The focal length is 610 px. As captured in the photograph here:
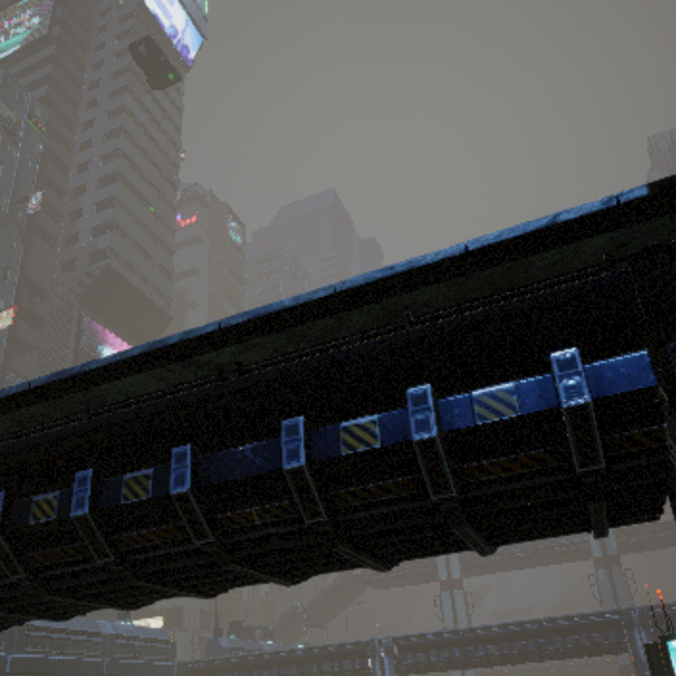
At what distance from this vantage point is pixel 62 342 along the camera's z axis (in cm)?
5281

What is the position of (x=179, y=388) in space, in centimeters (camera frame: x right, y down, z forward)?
(-176, 62, 691)

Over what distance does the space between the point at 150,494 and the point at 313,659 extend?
3219cm

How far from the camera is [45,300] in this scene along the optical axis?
56251 mm

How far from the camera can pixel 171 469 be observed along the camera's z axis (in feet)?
21.2

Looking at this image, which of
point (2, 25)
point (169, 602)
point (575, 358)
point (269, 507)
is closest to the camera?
point (575, 358)

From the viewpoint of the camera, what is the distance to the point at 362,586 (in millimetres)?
63034

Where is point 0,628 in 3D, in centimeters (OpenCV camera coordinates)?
(-546, 474, 947)

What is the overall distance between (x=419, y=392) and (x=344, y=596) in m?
62.0

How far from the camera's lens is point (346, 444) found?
19.4 feet

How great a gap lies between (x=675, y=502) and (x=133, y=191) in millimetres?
63224

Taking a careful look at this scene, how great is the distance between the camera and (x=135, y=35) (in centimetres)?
7332

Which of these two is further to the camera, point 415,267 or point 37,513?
point 37,513

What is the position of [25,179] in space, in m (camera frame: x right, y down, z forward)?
(-26.54, -12.89, 56.19)

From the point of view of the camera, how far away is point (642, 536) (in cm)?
5182

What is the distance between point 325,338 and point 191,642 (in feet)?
211

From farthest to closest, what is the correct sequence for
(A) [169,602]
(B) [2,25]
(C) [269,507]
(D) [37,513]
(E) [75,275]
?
(B) [2,25] > (A) [169,602] > (E) [75,275] > (D) [37,513] > (C) [269,507]

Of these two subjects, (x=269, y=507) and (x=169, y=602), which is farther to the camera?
(x=169, y=602)

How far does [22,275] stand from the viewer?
5449cm

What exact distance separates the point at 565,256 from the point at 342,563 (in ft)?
14.4

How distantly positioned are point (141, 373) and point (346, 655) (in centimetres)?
3183

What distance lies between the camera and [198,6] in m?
84.4

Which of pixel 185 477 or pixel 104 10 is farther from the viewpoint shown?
pixel 104 10
